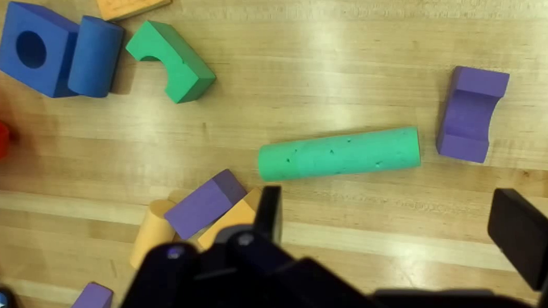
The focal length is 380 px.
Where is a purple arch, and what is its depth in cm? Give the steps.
Position in the image: (473, 114)
Endpoints: (455, 158), (482, 69)
Apparent size = √((482 - 455)² + (158 - 69)²) = 93 px
Actual size ≈ 7.5 cm
Depth = focal length × actual size / apparent size = 380 × 7.5 / 93 = 30.6 cm
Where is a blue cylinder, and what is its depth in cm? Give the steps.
Position in the image: (95, 56)
Endpoints: (86, 95), (104, 20)
Apparent size = √((104 - 86)² + (95 - 20)²) = 77 px
Actual size ≈ 8.0 cm
Depth = focal length × actual size / apparent size = 380 × 8.0 / 77 = 39.5 cm
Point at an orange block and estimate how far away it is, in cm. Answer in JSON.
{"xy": [234, 219], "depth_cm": 39.2}
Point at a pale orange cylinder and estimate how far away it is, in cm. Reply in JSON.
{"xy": [154, 233], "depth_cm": 42.1}
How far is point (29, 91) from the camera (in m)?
0.454
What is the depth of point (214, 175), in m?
0.397
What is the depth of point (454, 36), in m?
0.339
